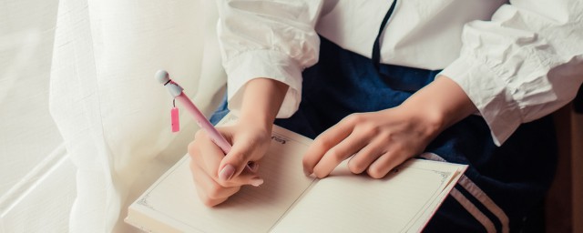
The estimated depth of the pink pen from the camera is 39.7 inches.
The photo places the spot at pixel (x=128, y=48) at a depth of 43.9 inches.
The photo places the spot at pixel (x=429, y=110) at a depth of 44.6 inches.
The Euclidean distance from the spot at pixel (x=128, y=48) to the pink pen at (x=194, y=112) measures 5.9 inches.
